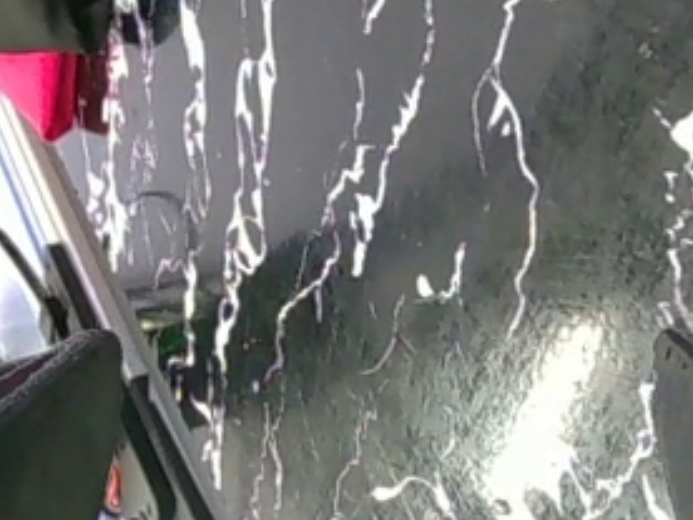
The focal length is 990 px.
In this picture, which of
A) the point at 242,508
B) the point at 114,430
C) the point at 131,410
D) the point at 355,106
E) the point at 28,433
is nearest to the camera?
the point at 28,433

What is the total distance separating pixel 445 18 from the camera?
0.22 m

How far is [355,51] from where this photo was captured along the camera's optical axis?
26.0 cm

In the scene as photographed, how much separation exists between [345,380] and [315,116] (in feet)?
0.26

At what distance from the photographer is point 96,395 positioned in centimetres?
13.9

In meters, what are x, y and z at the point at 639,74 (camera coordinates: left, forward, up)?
(-0.053, 0.174, 0.033)

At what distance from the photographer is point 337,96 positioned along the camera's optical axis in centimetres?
27.3

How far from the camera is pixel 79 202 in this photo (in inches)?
21.70

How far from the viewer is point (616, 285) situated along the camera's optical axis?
18.9 centimetres

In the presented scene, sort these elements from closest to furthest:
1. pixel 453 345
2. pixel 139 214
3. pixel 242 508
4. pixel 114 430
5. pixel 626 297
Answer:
pixel 114 430, pixel 626 297, pixel 453 345, pixel 242 508, pixel 139 214

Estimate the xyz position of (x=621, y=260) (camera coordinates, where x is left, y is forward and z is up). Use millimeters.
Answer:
(-53, 187, 0)

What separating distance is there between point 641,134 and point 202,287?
9.91 inches

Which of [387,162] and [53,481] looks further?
[387,162]

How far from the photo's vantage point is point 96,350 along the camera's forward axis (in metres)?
0.14

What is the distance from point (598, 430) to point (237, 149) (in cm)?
18.1

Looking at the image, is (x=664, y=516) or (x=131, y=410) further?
(x=131, y=410)

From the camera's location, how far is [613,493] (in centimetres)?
20.2

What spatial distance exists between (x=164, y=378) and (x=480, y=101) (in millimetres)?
291

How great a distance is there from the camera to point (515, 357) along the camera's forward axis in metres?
0.22

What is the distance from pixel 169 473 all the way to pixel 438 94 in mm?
309

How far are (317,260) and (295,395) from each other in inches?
2.24

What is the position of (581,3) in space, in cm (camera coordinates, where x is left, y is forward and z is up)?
(-4.5, 18.3, 4.9)

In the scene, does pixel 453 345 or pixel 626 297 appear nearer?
pixel 626 297
